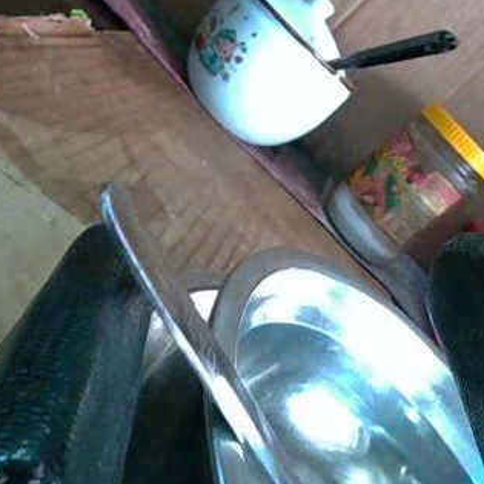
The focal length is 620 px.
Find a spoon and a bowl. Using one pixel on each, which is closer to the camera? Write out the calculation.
Spoon: at (432, 43), depth ≈ 36.0 cm
Bowl: at (261, 48), depth ≈ 41.1 cm
Depths: 36.0 < 41.1
Closer: spoon
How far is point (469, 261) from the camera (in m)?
0.091
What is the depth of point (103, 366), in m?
0.070
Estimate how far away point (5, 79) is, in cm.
25.4
